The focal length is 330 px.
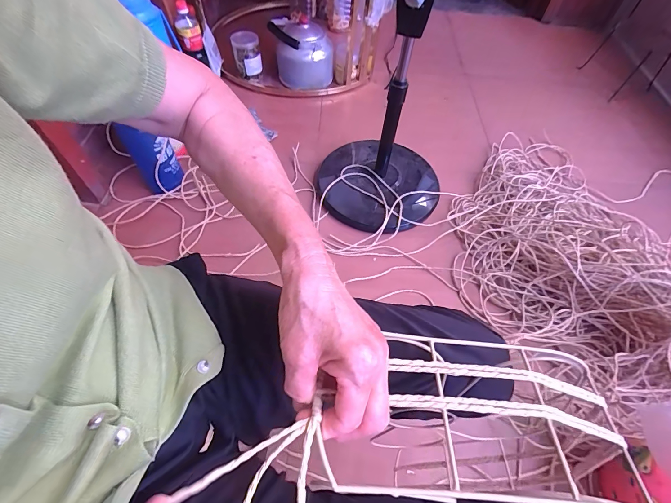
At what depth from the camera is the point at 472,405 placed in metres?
0.244

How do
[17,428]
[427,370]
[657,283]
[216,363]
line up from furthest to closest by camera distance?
[657,283], [216,363], [427,370], [17,428]

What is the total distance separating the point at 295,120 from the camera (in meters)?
1.216

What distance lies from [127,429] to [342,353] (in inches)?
6.47

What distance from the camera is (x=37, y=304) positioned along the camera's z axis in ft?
0.610

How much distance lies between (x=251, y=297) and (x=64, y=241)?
199mm

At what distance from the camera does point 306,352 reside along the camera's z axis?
0.219m

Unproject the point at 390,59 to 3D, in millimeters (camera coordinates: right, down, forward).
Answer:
(223, -779, 1335)

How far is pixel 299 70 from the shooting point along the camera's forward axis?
116.4cm

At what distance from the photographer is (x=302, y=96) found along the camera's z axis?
1199mm

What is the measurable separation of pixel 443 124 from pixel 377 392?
114.8 cm

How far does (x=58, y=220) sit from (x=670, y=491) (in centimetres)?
79.6

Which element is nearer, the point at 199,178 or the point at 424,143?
the point at 199,178

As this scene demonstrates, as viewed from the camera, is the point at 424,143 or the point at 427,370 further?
the point at 424,143

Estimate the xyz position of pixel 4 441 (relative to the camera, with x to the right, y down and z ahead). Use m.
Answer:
(-0.173, 0.099, 0.173)

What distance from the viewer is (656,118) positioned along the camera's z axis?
1151mm

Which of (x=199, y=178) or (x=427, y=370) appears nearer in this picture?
(x=427, y=370)

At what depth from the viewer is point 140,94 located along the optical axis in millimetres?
243

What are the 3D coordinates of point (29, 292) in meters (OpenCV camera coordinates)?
(-0.169, 0.023, 0.182)

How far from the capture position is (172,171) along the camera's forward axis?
88.8 centimetres

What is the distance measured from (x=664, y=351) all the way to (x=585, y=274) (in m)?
0.188

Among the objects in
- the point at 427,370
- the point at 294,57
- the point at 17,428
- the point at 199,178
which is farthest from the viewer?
the point at 294,57

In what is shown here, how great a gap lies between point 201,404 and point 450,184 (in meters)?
1.014
